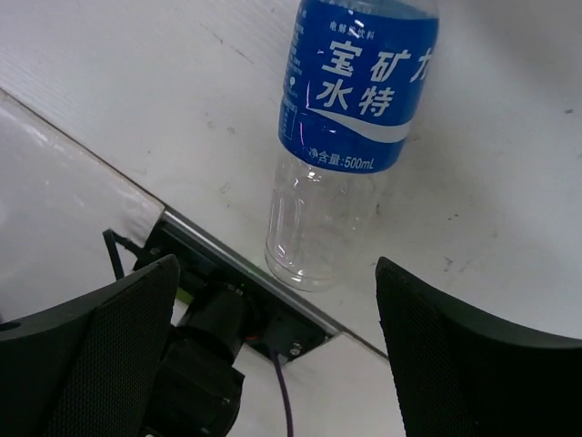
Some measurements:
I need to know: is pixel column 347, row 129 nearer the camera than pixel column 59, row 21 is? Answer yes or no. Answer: Yes.
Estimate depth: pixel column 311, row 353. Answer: 38.7 centimeters.
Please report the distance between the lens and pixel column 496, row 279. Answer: 25.6 centimeters.
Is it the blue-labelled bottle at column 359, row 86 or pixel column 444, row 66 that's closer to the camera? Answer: The blue-labelled bottle at column 359, row 86.
